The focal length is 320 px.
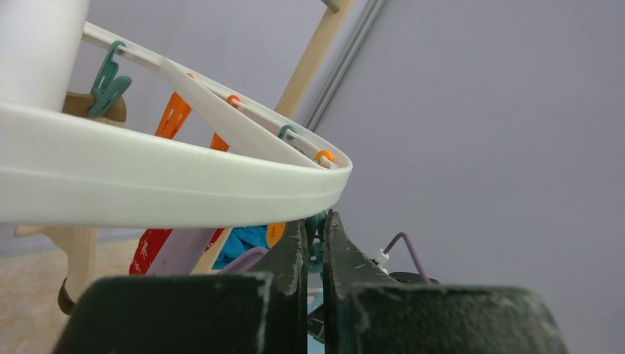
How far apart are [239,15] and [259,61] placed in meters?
0.10

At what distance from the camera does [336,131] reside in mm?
836

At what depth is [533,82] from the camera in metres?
0.58

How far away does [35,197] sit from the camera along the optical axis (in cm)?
6.3

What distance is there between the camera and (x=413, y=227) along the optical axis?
72.6 centimetres

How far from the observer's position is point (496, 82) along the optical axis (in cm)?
61.7

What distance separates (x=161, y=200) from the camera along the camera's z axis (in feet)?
0.26

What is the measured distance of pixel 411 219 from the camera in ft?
2.39

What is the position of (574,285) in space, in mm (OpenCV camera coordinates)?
(457, 192, 559)

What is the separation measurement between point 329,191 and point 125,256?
2.072 ft

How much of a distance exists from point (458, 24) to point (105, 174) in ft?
2.43

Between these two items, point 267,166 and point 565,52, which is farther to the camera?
point 565,52

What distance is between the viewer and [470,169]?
65.4 centimetres

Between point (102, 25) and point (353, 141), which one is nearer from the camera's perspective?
point (102, 25)

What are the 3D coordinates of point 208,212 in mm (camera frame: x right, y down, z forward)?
(-31, 10, 89)

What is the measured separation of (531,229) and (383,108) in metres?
0.40

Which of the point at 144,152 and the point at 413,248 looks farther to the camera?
the point at 413,248

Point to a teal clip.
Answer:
[315, 239]
